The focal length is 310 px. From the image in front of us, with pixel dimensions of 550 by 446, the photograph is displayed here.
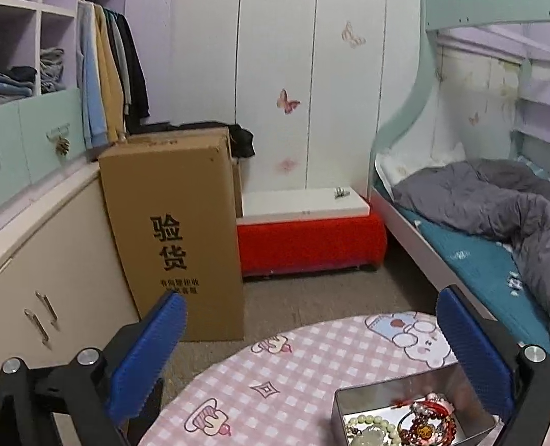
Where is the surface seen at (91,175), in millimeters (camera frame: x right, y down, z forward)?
(-615, -143, 913)

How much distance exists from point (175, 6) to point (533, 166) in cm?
241.1

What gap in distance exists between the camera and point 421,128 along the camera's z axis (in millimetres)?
1663

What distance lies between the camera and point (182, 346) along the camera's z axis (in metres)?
1.266

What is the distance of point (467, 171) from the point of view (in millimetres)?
1415

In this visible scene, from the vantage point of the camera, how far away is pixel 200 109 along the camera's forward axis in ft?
5.038

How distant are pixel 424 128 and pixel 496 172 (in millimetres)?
522

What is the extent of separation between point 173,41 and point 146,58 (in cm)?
17.3

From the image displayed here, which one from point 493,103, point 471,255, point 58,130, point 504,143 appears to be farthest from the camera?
point 504,143

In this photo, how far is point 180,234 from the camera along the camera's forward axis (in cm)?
105.7

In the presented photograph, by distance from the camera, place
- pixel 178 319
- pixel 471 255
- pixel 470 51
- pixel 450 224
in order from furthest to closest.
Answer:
1. pixel 470 51
2. pixel 450 224
3. pixel 471 255
4. pixel 178 319

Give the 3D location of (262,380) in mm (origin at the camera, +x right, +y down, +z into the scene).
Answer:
(-19, 193, 353)

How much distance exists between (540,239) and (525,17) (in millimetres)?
821

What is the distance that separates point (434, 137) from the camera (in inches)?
66.71

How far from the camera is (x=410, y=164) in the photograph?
1642 mm

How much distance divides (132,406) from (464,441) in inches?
10.71

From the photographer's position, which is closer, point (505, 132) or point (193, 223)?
point (193, 223)

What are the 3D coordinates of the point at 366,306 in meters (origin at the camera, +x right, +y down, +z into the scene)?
(0.433, 0.409, 1.437)

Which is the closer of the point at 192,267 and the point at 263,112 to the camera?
the point at 192,267

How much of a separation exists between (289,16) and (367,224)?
3.749 feet

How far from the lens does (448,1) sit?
43.18 inches

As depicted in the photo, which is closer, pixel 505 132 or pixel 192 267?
pixel 192 267

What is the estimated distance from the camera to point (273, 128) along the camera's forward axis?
1.623 metres
